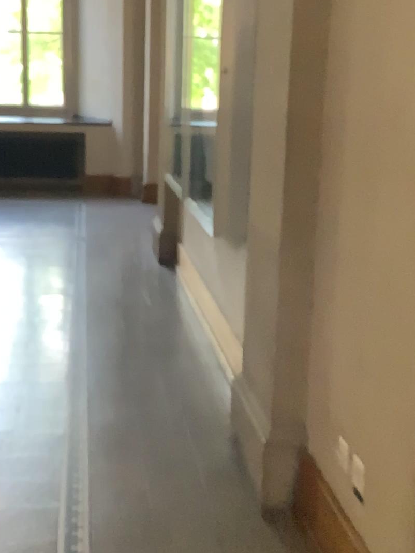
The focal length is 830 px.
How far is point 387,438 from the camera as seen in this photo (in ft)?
6.90

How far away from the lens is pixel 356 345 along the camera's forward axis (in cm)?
232

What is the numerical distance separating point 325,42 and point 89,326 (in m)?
2.63

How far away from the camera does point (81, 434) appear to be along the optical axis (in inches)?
131

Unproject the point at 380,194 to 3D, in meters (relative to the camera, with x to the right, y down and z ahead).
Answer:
(0.44, -0.21, 2.13)

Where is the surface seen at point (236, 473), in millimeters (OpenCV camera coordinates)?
(105, 716, 3081)

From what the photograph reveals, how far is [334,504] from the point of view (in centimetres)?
245

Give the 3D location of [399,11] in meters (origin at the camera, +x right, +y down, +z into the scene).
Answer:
(0.45, -0.62, 1.96)

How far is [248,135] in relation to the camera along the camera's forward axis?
3.26 m

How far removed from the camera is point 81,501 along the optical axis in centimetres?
282

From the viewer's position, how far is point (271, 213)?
2.73m

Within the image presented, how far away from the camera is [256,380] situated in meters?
2.95

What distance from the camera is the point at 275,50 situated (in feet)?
8.87
